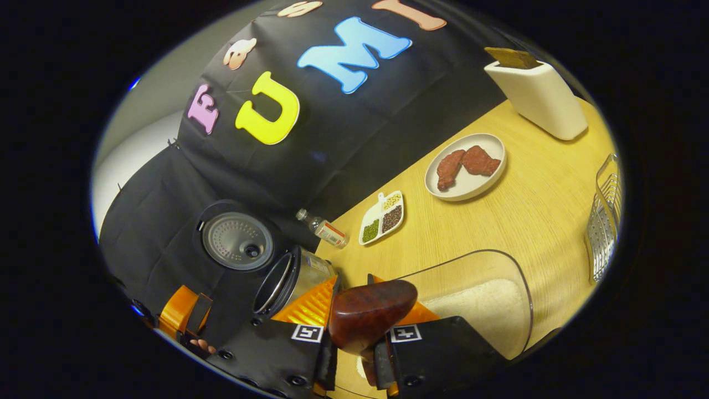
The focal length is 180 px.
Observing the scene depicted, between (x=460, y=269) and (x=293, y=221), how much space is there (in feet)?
2.44

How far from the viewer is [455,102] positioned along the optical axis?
43.2 cm

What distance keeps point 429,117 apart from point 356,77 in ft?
0.94

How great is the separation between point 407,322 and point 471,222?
256mm

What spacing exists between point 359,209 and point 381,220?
0.706ft

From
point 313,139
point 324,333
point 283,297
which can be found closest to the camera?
point 324,333

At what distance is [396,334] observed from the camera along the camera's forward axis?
0.06 meters

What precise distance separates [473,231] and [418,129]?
1.428 feet

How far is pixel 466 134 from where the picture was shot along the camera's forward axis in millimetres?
446

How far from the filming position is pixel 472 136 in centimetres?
34.0

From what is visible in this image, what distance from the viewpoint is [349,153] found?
0.62 meters

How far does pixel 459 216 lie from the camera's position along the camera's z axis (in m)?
0.29

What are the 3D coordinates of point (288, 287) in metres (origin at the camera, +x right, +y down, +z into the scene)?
(-0.123, 0.170, 0.268)

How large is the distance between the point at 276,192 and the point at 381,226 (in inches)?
21.94

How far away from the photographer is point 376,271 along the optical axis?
1.217 ft

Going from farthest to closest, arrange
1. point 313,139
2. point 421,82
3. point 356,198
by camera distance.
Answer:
point 356,198, point 313,139, point 421,82

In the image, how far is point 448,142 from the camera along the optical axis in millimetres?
497

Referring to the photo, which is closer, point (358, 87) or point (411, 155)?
point (358, 87)

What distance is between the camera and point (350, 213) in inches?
29.32

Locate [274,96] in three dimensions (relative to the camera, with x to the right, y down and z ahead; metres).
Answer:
(-0.313, -0.461, 0.505)

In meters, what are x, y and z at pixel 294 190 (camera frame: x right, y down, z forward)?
(-0.277, -0.064, 0.757)

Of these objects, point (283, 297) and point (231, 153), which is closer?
point (283, 297)

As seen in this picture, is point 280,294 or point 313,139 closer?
point 280,294
